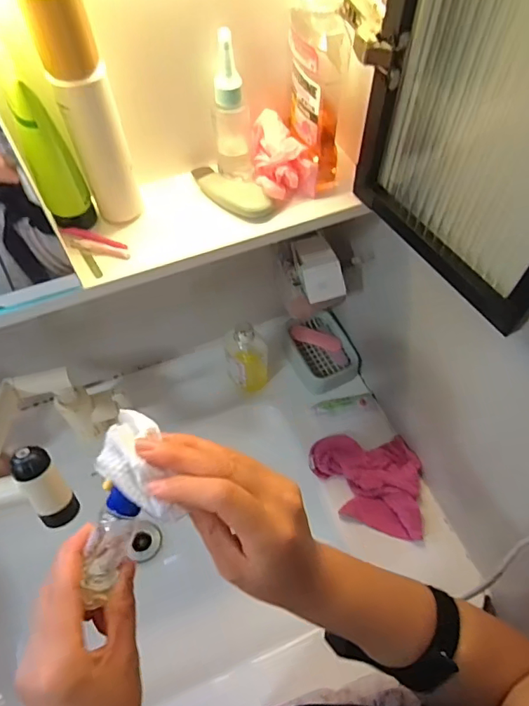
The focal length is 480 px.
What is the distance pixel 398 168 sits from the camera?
0.489 metres

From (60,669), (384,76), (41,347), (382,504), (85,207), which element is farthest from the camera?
(41,347)

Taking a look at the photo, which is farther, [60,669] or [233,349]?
[233,349]

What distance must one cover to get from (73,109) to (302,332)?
0.476 meters

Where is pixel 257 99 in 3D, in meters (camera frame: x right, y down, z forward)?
(-0.006, -0.243, 0.475)

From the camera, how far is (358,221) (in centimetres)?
62.9

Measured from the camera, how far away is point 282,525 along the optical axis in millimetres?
268

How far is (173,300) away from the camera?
0.867 m

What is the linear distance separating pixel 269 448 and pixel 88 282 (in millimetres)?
396

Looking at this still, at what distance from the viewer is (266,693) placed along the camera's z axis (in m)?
0.515

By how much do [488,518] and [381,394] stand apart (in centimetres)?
23.4

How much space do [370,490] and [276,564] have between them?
39.5 cm

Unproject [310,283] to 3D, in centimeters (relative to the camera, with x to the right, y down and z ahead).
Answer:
(5.7, -8.6, 59.6)

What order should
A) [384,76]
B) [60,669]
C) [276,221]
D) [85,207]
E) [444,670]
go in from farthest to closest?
[276,221], [85,207], [384,76], [444,670], [60,669]

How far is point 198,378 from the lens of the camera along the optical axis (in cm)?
73.9

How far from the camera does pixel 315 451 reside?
67.3 cm

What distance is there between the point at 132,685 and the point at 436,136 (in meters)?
0.492

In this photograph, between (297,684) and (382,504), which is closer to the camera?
(297,684)

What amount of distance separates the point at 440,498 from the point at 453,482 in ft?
0.147

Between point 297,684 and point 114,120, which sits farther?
point 297,684

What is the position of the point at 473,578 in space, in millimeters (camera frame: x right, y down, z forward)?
(271, 293, 600)

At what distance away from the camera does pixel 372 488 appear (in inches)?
24.90

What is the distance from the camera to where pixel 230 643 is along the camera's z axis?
537 mm
